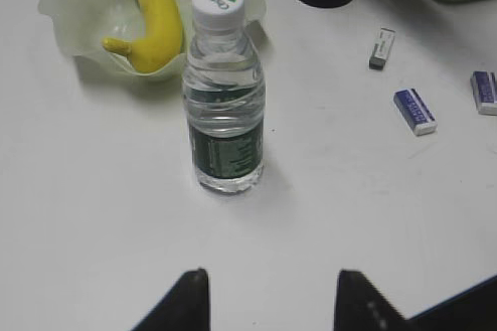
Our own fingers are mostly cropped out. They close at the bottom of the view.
Along the gripper's pointing direction, the bottle seen at (225, 110) lies ahead of the fingertips by 21.8 cm.
Measured against the claw, the bottle seen at (225, 110) lies left.
